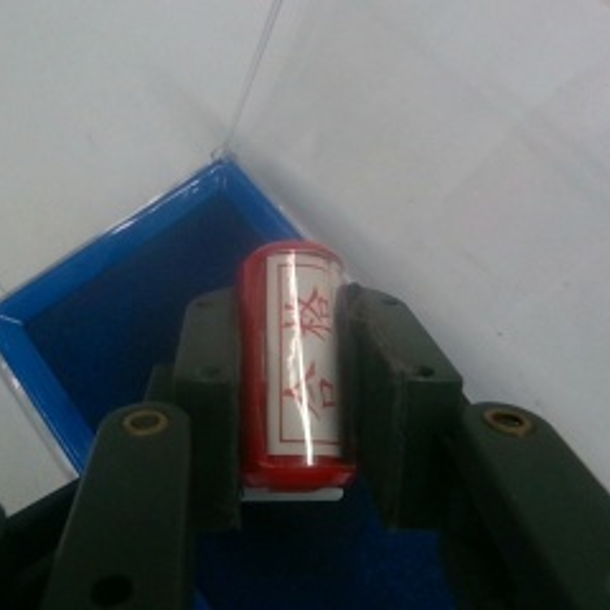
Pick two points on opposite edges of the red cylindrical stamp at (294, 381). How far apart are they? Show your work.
Real span ≈ 4.1 cm
Edge pixels: (291, 242), (297, 488)
Span in pixels = √((297 − 291)² + (488 − 242)²) = 246 px
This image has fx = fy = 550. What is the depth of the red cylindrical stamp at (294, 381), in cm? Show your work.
Depth = focal length × real span ÷ span in pixels = 550 × 4.1 ÷ 246 = 9.2 cm
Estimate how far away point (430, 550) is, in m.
0.124
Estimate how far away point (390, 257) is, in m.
0.168
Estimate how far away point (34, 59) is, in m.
0.198
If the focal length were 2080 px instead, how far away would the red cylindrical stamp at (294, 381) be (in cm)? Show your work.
Depth = focal length × real span ÷ span in pixels = 2080 × 4.1 ÷ 246 = 34.7 cm
